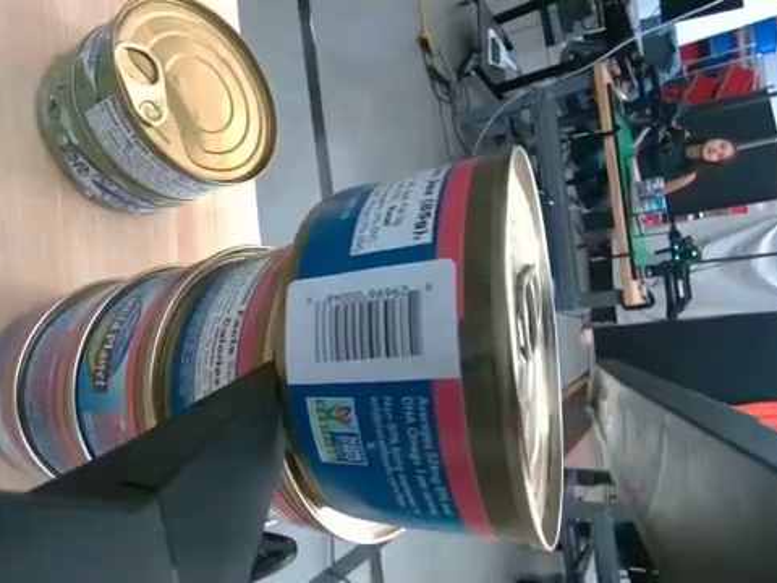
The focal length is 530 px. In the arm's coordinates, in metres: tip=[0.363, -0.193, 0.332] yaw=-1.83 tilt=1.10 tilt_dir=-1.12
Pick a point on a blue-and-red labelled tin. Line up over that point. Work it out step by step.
Blue-and-red labelled tin: at (107, 363)
Where the gripper would land: (30, 402)
Offset right in the picture ≈ -0.021 m, ignoring height (the point only appears right of the landing spot because of the viewpoint)
Offset up in the picture ≈ 0.007 m
Picture right, in the arm's axes = (cos(yaw), sin(yaw)) = (cos(-1.83), sin(-1.83)) = (-0.256, -0.967)
Picture up, in the arm's axes = (-sin(yaw), cos(yaw)) = (0.967, -0.256)
Move = offset right * picture right + offset up * picture up = -0.021 * (-0.256, -0.967) + 0.007 * (0.967, -0.256) = (0.012, 0.019) m
Goal = tip + move = (0.363, -0.193) + (0.012, 0.019) = (0.375, -0.174) m
Distance to move = sqrt(0.012^2 + 0.019^2) = 0.022 m
Lined up before the move (within 0.02 m)? 0.022 >= 0.02, so no
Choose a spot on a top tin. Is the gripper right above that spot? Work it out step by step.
Top tin: at (190, 78)
Where the gripper would land: (30, 402)
Offset right in the picture ≈ 0.015 m
Offset up in the picture ≈ 0.136 m
Picture right, in the arm's axes = (cos(yaw), sin(yaw)) = (cos(-1.83), sin(-1.83)) = (-0.256, -0.967)
Picture up, in the arm's axes = (-sin(yaw), cos(yaw)) = (0.967, -0.256)
Move = offset right * picture right + offset up * picture up = 0.015 * (-0.256, -0.967) + 0.136 * (0.967, -0.256) = (0.128, -0.049) m
Goal = tip + move = (0.363, -0.193) + (0.128, -0.049) = (0.491, -0.242) m
Distance to move = sqrt(0.128^2 + (-0.049)^2) = 0.137 m
Lined up (within 0.02 m)? 0.137 >= 0.02, so no
